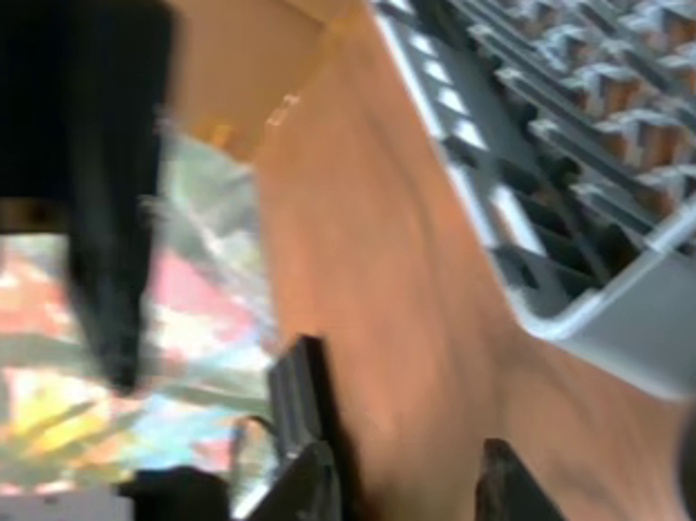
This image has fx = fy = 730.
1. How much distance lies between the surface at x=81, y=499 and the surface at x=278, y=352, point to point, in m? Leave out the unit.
0.295
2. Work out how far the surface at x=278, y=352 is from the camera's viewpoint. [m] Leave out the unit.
0.712
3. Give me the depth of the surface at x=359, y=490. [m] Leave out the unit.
0.544
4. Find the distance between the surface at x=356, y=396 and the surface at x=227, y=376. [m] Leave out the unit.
0.688
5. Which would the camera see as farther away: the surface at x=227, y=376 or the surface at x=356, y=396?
surface at x=227, y=376
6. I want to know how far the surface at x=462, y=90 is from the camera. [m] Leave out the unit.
0.507
